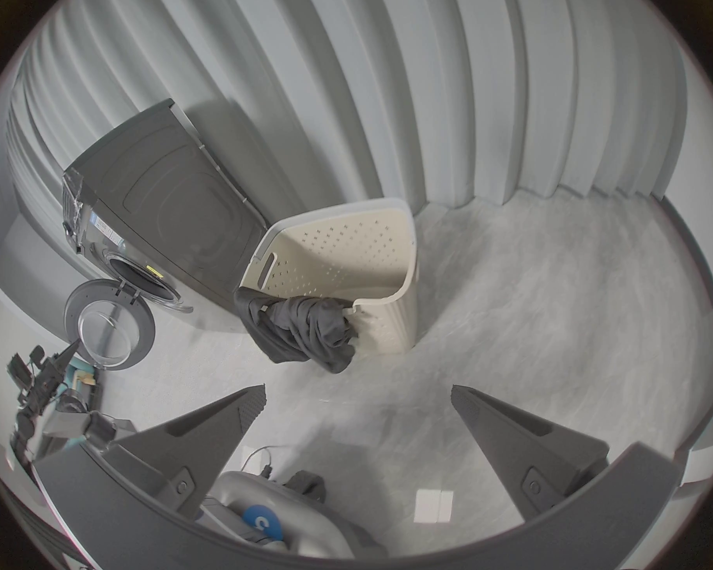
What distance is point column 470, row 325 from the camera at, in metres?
0.549m
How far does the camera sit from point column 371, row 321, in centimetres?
37.2cm
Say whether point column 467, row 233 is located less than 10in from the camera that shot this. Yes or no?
No
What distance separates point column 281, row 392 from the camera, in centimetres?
62.9cm
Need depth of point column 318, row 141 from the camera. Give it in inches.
25.7in
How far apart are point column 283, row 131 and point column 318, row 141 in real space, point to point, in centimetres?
13.2cm
